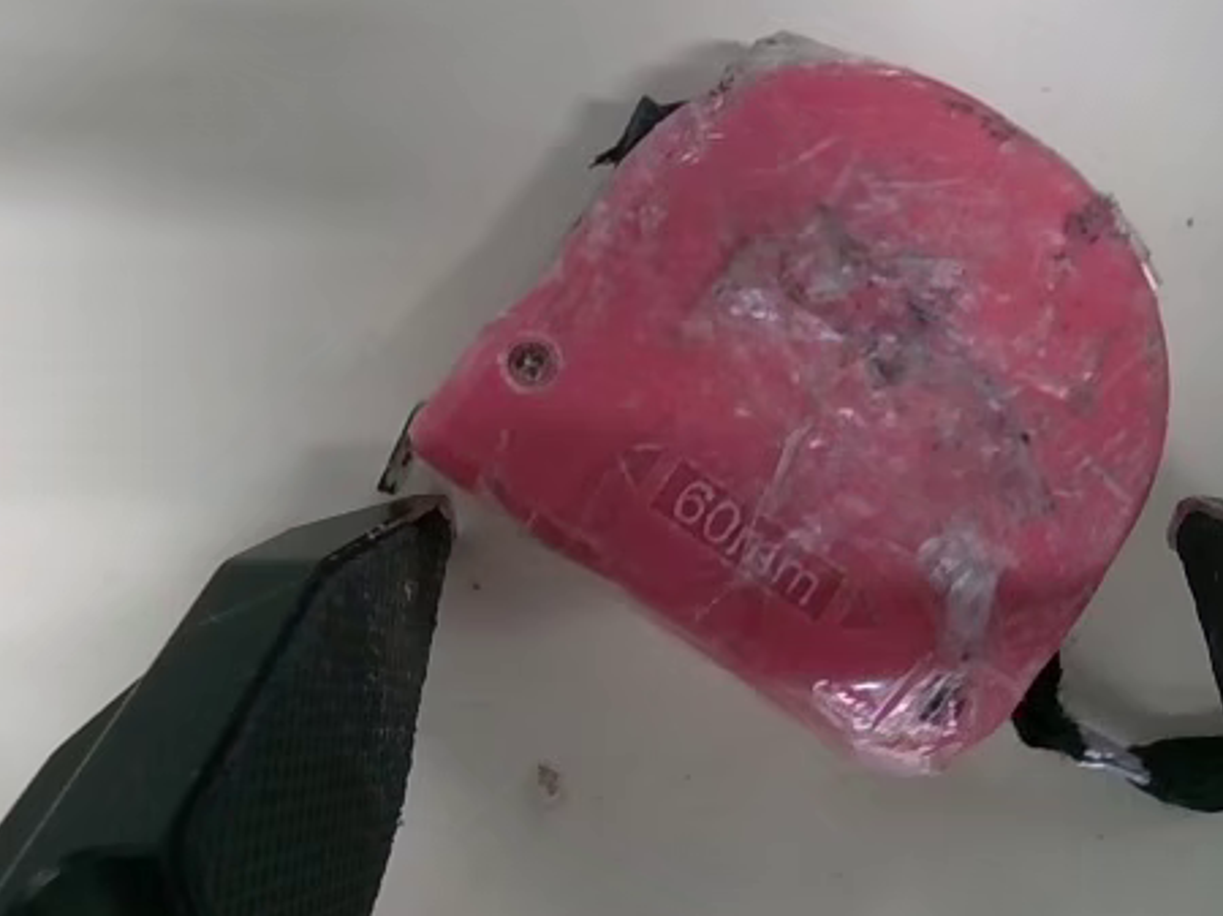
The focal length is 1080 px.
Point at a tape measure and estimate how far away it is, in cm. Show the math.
Position in the image: (819, 384)
Edge pixels: (588, 209), (1113, 559)
Size in the image = √((1113 − 588)² + (559 − 209)²) = 631 px
True size ≈ 5.3 cm
Depth = focal length × true size ÷ size in the image = 1080 × 5.3 ÷ 631 = 9.1 cm
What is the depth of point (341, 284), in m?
0.101
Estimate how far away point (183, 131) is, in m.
0.100
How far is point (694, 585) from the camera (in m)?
0.083
